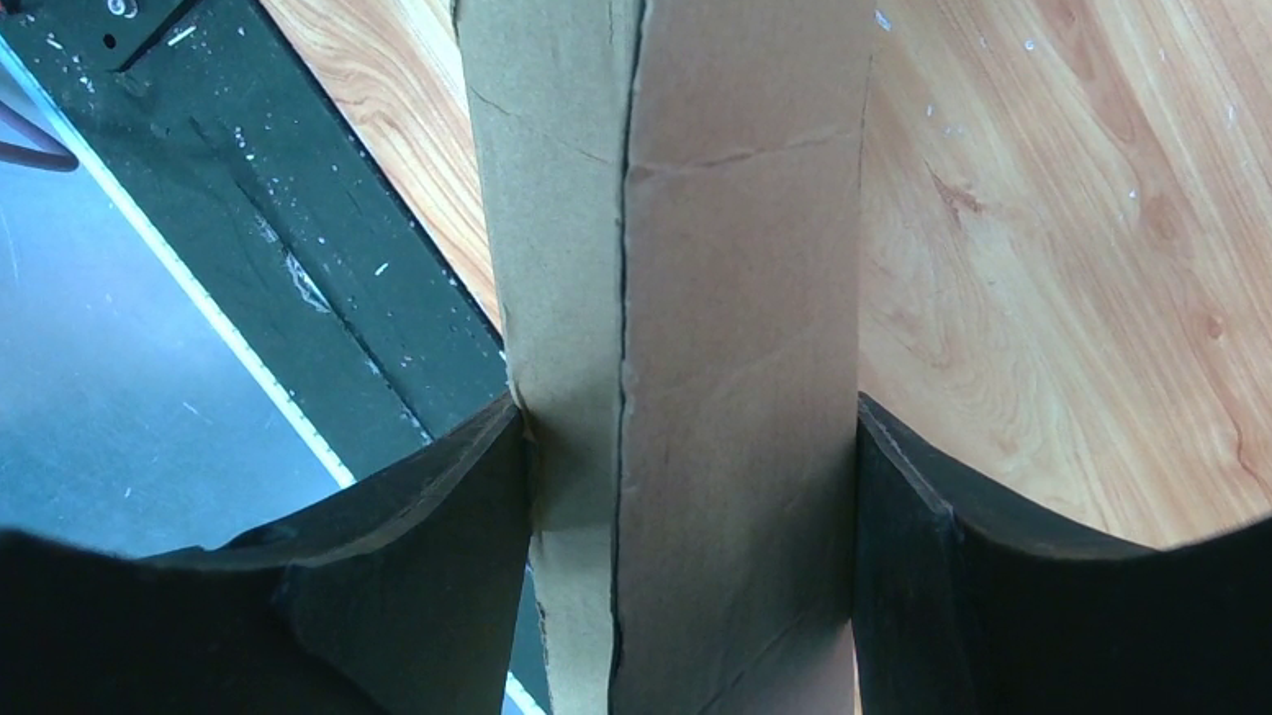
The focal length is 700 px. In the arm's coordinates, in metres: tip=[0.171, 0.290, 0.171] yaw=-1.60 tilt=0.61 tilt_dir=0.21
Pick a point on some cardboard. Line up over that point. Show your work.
Cardboard: pixel (670, 59)
Going straight down, the gripper lands at: (657, 403)
Error right in the image: about 0.017 m
Error up in the image: about 0.065 m
Image right, in the arm's axes = (cos(yaw), sin(yaw)) = (cos(-1.60), sin(-1.60)) = (-0.029, -1.000)
Image up, in the arm's axes = (-sin(yaw), cos(yaw)) = (1.000, -0.029)
Move = error right * image right + error up * image up = 0.017 * (-0.029, -1.000) + 0.065 * (1.000, -0.029) = (0.065, -0.019) m
Target = tip + move = (0.171, 0.290) + (0.065, -0.019) = (0.236, 0.271) m
Distance to move = sqrt(0.065^2 + (-0.019)^2) = 0.068 m
Lined up before moving (within 0.02 m)? 0.068 >= 0.02, so no
